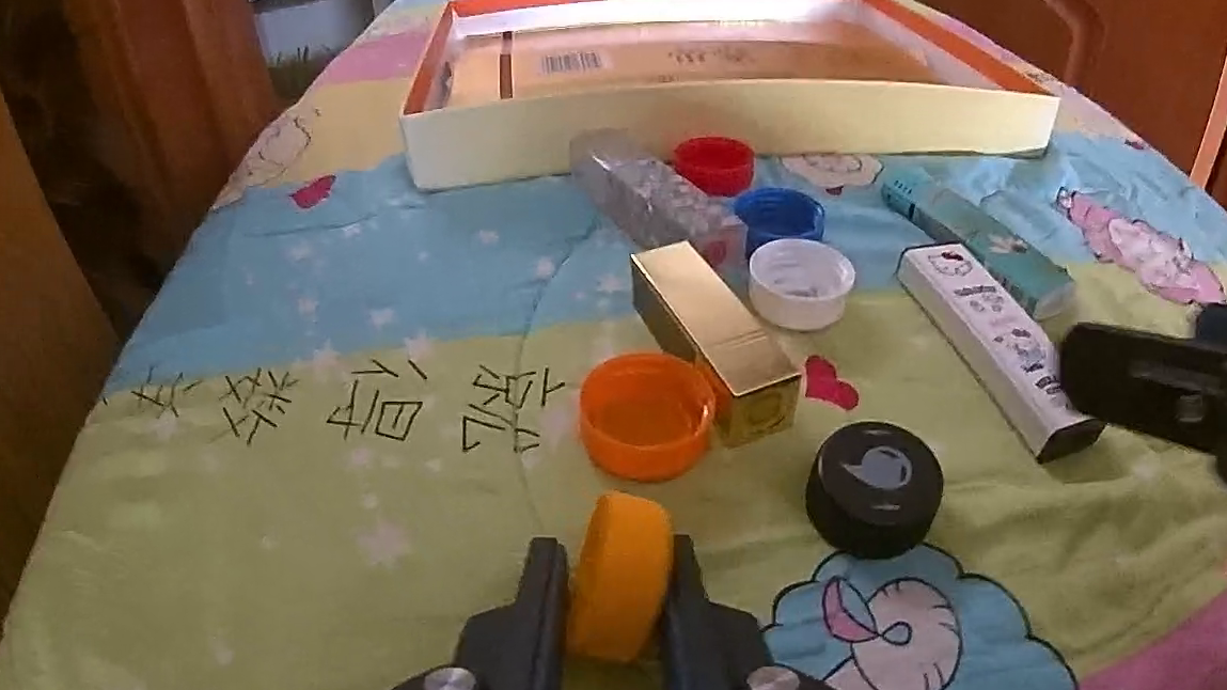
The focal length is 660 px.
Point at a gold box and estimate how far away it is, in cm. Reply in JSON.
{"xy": [718, 342], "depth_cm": 15.2}
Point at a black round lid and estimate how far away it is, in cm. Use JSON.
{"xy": [875, 488], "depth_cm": 12.7}
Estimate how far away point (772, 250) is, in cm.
18.6
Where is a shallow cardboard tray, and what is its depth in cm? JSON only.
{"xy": [764, 113], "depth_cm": 23.8}
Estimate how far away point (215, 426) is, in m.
0.157
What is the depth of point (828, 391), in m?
0.162
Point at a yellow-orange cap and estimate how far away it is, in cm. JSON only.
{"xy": [622, 574], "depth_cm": 10.0}
